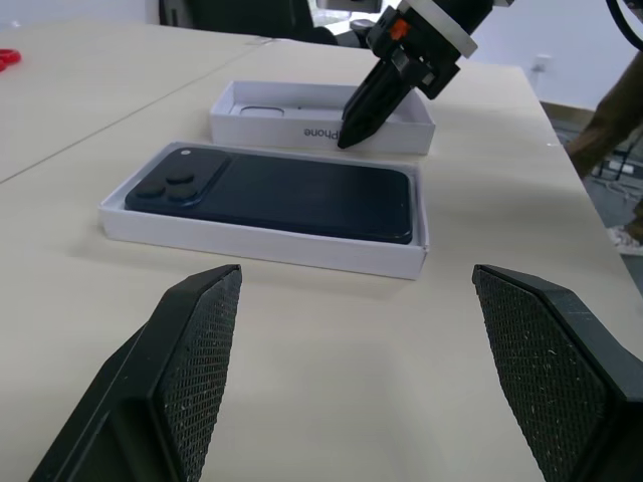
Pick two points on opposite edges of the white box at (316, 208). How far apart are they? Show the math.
True span ≈ 17.4 cm
Edges: (122, 184), (426, 222)
Apparent span = √((426 − 122)² + (222 − 184)²) = 306 px
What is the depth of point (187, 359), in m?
0.07
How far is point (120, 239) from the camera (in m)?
0.22
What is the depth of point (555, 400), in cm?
6.8
